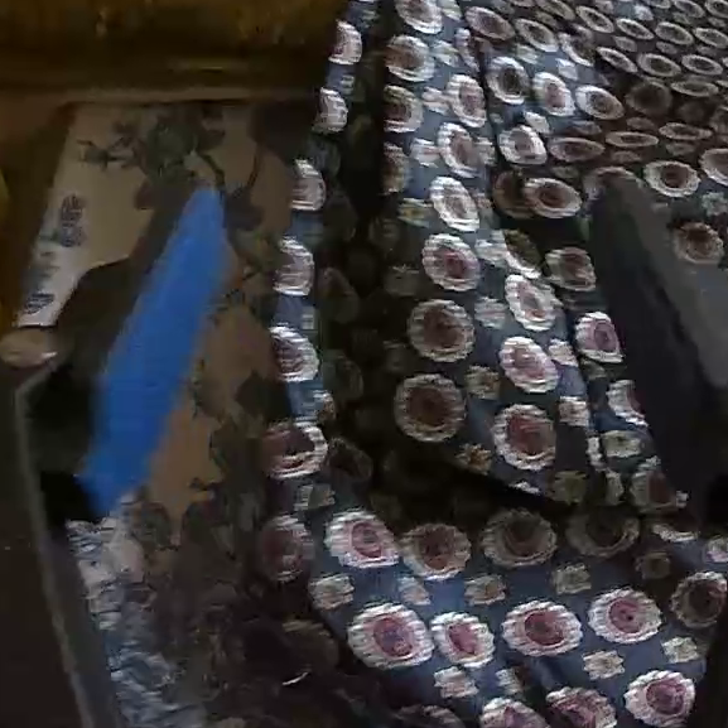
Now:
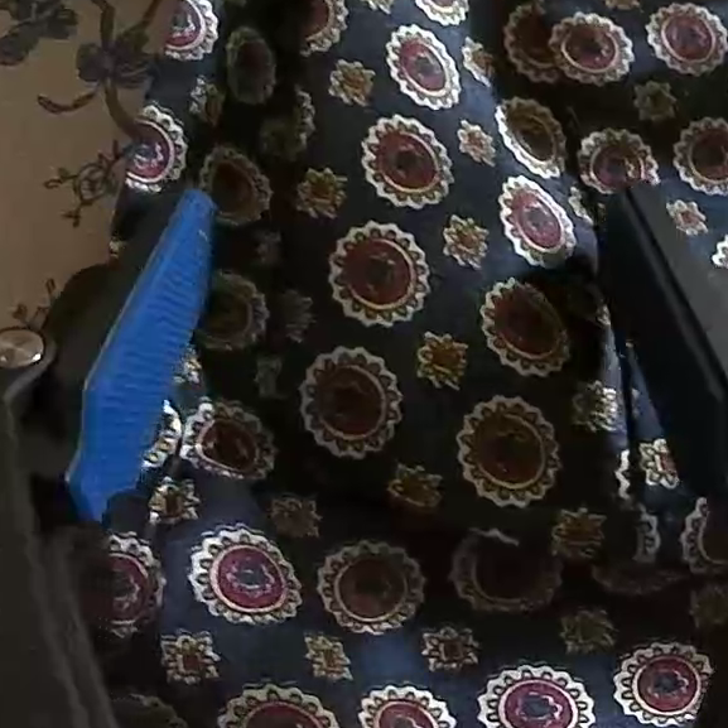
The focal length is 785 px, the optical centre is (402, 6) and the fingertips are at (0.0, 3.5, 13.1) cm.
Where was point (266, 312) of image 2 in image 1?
[362, 381]
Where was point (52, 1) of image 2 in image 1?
[175, 163]
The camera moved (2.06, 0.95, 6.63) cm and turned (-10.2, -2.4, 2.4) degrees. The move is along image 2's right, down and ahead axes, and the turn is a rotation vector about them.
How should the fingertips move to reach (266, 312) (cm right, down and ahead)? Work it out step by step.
Same point in image 1: (362, 381)
Lens distortion: noticeable, but triangulation still works here
Corrected for the turn = (362, 381) rotated by (10.2, 2.4, -2.4) degrees = (408, 222)
Parallax in x = 408 - 266 = 142 px
Pixels from centre = 408 - 402 = 6 px
Depth = (focal length * move right - pixels from centre * move ahead) / parallax = (785 * 2.06 - 6 * 6.63) / 142 = (1617.1 - 39.78) / 142 = 1577.32 / 142 = 11.1 cm
Right of the camera ~ -2.0 cm
Down from the camera ~ 4.6 cm
Offset = (right, down, depth) - fingertips = (-2.0, 4.6, 11.1) - (0.0, 3.5, 13.1) = (-2.0, 1.1, -2.0) cm
If I closed now, would that point be between the fingertips? maybe
